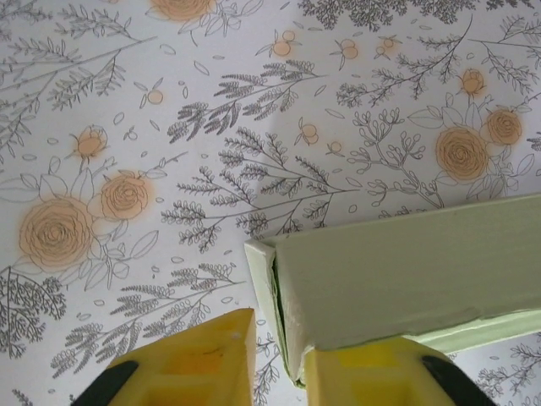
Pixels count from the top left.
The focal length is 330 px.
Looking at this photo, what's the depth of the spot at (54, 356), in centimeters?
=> approximately 17.5 centimeters
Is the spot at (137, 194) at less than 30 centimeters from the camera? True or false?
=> true
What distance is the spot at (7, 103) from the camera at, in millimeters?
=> approximately 194 millimeters
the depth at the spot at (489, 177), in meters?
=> approximately 0.225 meters
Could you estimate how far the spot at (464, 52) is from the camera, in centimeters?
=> approximately 23.9 centimeters
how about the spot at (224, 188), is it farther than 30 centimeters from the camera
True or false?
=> false
